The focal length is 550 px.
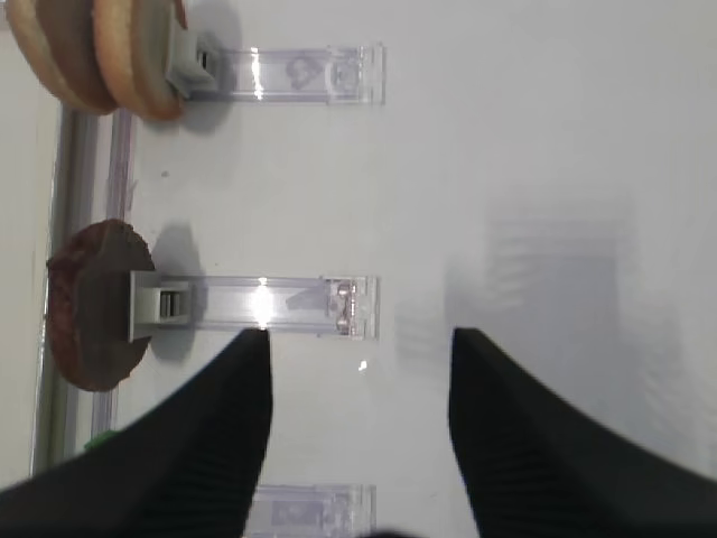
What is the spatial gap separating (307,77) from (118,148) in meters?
0.13

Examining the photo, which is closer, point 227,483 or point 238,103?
point 227,483

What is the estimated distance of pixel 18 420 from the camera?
1.153 ft

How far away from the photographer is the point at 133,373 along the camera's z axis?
13.79 inches

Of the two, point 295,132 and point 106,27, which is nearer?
point 106,27

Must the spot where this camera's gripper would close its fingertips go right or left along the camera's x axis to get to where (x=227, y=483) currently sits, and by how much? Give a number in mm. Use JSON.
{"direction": "left", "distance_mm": 21}

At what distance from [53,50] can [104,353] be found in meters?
0.15

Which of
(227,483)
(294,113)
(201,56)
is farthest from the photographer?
(294,113)

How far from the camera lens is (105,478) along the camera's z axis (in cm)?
6.4

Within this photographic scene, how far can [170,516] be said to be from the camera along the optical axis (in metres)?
0.06

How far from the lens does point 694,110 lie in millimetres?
338

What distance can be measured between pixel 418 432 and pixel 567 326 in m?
0.11

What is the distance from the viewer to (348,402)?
33.9cm

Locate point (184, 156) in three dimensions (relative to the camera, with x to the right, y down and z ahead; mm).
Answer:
(-115, -62, 357)

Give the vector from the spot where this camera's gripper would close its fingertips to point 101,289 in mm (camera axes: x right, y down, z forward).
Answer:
(-132, -6, 159)

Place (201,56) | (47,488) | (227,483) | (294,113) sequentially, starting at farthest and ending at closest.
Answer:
(294,113) → (201,56) → (227,483) → (47,488)

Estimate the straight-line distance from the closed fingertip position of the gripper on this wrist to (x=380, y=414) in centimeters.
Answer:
22.8

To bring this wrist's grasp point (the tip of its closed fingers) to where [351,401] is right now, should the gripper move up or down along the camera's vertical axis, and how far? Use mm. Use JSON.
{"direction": "down", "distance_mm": 68}

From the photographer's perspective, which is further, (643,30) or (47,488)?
(643,30)

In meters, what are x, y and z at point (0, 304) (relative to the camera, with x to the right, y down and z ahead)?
(-0.234, 0.034, 0.357)

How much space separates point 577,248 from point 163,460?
0.31 meters

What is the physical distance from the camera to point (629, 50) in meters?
0.34

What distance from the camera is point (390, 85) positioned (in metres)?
0.35

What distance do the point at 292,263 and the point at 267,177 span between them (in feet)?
0.19

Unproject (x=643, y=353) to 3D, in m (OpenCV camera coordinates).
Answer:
(0.169, 0.061, 0.330)

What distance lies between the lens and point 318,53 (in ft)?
1.17
